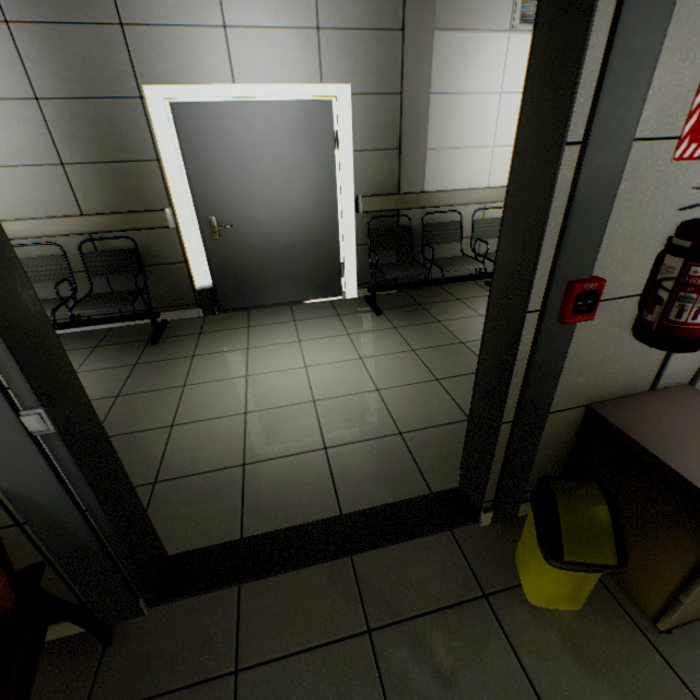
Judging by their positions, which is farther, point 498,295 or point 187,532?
point 187,532

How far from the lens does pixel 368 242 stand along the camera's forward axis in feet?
13.8

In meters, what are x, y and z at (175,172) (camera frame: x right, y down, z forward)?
(-1.69, -1.73, 3.40)

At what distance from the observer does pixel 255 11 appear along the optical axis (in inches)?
119

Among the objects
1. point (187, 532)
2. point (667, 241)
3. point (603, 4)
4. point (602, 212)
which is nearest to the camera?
point (603, 4)

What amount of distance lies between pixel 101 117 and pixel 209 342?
218 centimetres

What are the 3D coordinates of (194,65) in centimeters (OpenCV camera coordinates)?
(-137, -251, 308)

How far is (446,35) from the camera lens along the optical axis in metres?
3.41

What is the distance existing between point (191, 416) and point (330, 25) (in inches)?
142

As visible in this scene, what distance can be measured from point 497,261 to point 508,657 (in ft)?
4.74

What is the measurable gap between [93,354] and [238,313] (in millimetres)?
1478

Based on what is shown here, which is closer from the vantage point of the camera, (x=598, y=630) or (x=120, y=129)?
(x=598, y=630)

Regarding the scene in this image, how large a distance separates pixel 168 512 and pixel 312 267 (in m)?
3.00

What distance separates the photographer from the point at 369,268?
4.35 m

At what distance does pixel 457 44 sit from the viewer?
3.46m

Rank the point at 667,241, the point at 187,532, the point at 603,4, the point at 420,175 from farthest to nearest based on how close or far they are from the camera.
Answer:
the point at 420,175 → the point at 187,532 → the point at 667,241 → the point at 603,4

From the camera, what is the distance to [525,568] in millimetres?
1438

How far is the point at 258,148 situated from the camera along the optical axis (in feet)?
11.4

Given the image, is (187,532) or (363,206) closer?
(187,532)

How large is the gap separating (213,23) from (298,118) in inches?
37.2

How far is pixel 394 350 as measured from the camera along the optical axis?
10.7 ft

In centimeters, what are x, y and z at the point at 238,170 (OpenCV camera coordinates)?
(-112, -181, 352)

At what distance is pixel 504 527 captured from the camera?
171cm
